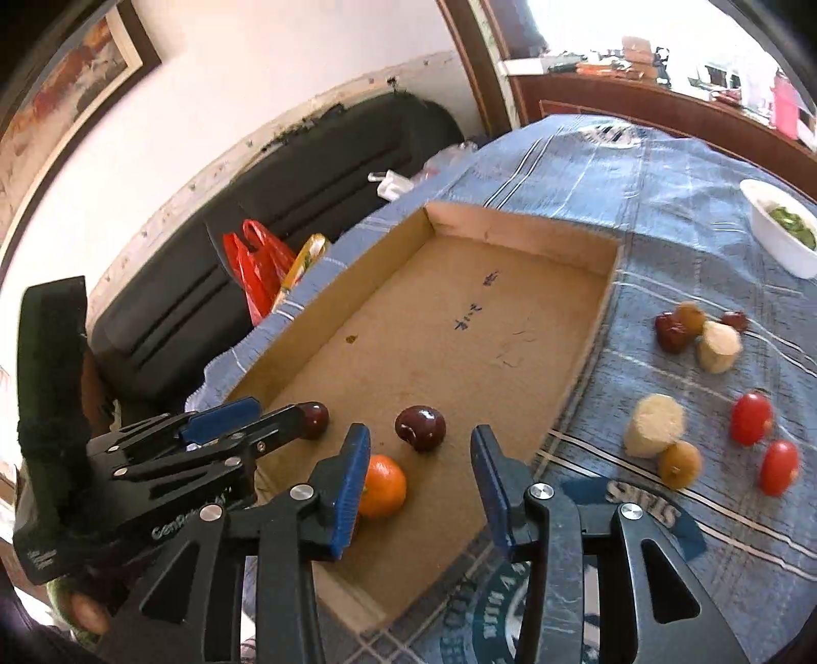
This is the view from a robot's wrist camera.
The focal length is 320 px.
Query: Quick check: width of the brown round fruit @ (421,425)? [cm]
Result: Just about 2.9 centimetres.
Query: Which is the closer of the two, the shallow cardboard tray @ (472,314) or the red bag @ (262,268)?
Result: the shallow cardboard tray
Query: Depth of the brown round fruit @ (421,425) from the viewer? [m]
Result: Around 0.176 metres.
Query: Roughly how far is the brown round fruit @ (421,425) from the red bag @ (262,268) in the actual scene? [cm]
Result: The distance is about 93.3 centimetres.
